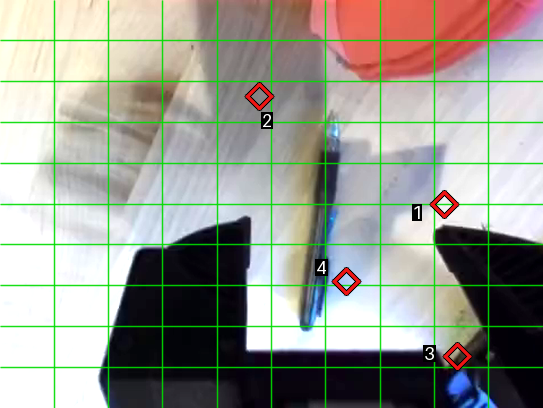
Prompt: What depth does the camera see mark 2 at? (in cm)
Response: 21.3 centimeters

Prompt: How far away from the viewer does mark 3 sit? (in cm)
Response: 34.2 centimeters

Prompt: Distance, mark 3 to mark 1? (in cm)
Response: 14.8 centimeters

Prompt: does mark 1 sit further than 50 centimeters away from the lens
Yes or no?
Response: no

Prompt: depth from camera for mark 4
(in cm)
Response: 28.2 centimeters

